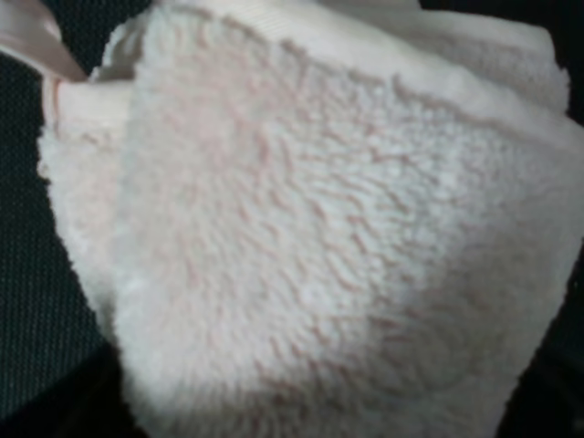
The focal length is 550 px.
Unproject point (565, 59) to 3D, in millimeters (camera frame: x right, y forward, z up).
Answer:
(69, 140, 39)

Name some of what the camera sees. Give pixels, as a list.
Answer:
- plush (301,228)

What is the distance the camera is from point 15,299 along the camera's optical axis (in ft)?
0.527

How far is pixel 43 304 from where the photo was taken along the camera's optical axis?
0.529ft

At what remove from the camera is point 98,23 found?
14.2 cm

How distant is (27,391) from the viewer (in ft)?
0.548

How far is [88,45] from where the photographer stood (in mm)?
144

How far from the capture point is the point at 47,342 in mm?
164

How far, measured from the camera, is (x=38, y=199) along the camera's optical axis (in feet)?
0.502

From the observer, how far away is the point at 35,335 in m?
0.163

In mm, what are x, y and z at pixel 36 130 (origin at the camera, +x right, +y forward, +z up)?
(-68, 149, 23)
